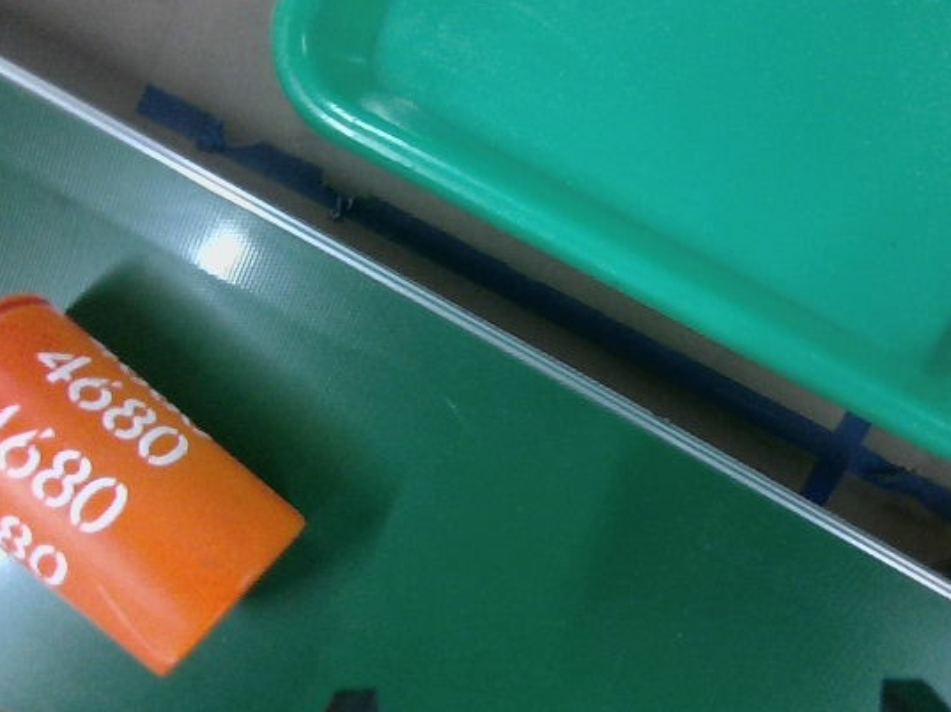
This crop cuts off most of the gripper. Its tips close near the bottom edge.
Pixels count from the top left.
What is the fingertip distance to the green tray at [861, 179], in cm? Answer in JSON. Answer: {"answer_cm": 17.5}
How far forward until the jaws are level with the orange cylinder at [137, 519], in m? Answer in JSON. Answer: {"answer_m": 0.018}
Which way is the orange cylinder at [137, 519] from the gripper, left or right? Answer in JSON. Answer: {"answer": "left"}
